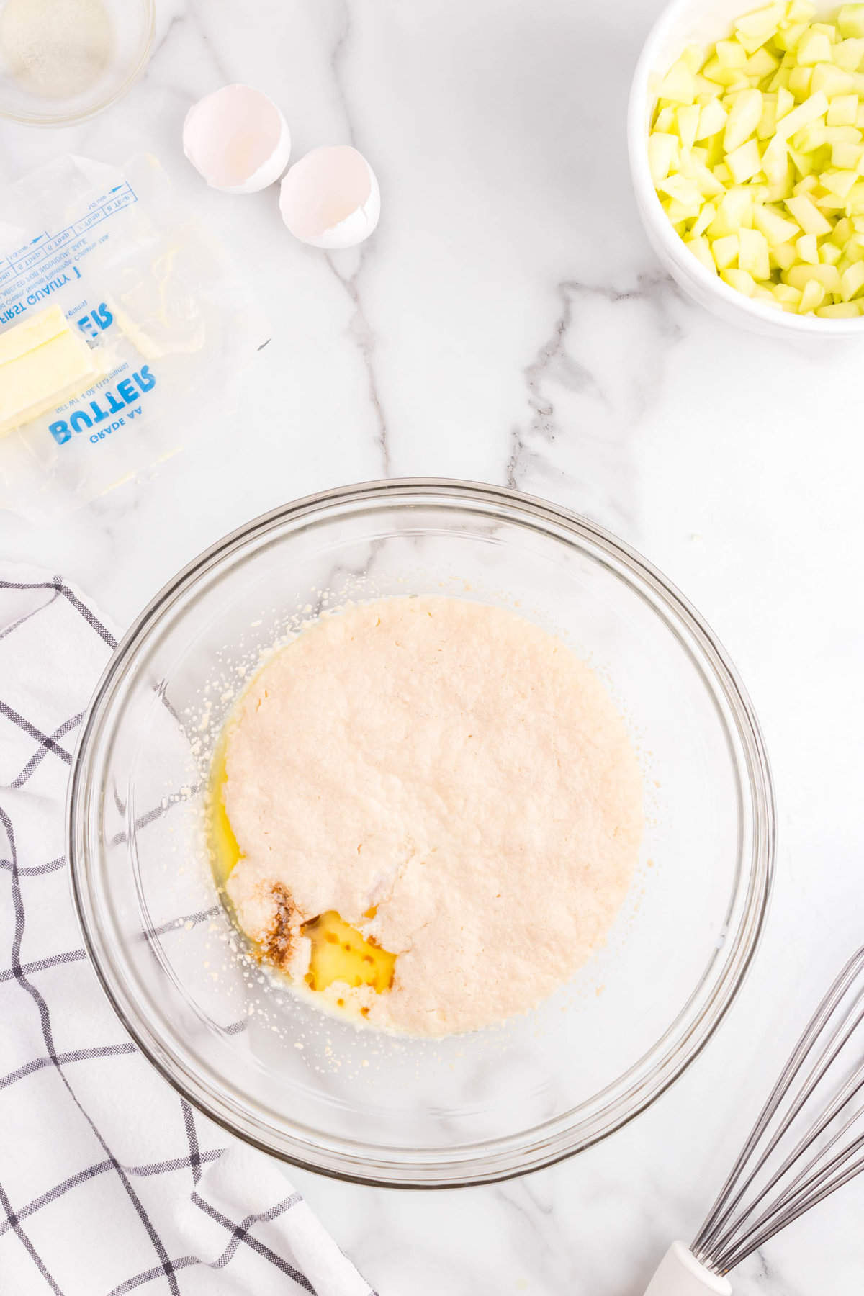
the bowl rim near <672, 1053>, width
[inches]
10.5 in
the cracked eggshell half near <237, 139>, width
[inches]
1.7 in
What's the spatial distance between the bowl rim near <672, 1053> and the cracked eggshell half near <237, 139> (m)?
0.395 m
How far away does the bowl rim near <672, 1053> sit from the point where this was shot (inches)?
19.2 in
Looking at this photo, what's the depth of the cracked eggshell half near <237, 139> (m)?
0.504 m
